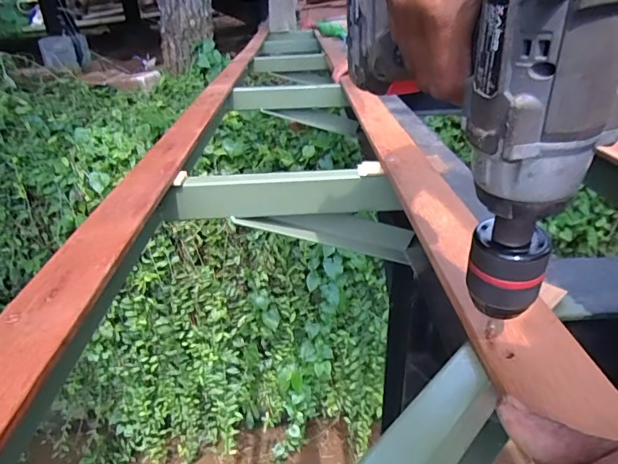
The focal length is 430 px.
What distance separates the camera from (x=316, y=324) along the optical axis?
7.730 ft

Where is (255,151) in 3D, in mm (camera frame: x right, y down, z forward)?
(-256, -381, 2027)

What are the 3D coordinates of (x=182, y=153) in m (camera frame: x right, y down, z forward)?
(-0.200, -0.124, 0.677)

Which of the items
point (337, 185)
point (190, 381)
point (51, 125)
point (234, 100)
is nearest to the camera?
point (337, 185)

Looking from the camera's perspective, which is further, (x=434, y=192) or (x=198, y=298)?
(x=198, y=298)

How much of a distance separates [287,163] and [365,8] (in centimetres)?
169.0

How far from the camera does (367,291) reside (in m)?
2.258

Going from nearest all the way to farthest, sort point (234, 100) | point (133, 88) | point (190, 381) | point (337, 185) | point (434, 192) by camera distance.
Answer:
point (434, 192) < point (337, 185) < point (234, 100) < point (133, 88) < point (190, 381)

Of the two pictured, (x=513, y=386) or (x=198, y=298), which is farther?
(x=198, y=298)

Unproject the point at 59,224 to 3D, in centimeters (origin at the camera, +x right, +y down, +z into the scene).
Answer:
(-113.1, -3.5, 193.7)

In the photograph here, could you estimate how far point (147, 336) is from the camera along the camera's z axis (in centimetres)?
236.5

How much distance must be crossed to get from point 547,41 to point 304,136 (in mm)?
1884

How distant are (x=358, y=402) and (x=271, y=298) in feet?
3.213

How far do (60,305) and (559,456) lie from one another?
13.85 inches

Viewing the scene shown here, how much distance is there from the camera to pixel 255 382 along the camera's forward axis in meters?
2.603

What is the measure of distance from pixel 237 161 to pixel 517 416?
1.893 m

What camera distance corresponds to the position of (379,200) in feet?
2.054

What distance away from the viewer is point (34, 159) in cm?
194.1

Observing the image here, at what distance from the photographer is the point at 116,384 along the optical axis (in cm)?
253.2

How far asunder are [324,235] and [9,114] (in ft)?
6.539

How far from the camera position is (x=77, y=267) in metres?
0.395

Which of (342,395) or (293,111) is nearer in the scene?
(293,111)

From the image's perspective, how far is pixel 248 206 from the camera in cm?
63.0
